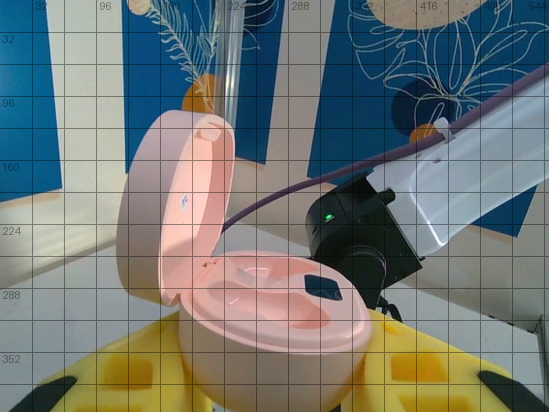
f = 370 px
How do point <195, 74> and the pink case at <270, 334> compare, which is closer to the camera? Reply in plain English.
Should be the pink case at <270, 334>.
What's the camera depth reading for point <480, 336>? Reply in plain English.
Maybe 57.5 centimetres.
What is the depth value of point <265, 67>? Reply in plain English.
Approximately 81.2 centimetres.
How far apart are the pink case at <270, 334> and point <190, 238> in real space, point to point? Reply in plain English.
Looks like 5.0 centimetres.
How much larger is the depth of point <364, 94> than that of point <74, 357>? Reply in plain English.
Point <364, 94> is farther by 27.3 centimetres.
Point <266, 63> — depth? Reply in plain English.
80.8 centimetres or so.
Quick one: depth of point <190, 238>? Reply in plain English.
About 10.4 centimetres.
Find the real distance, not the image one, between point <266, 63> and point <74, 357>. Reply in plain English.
Close to 65.9 centimetres.
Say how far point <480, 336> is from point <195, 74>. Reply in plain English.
Somewhere around 72.8 centimetres.
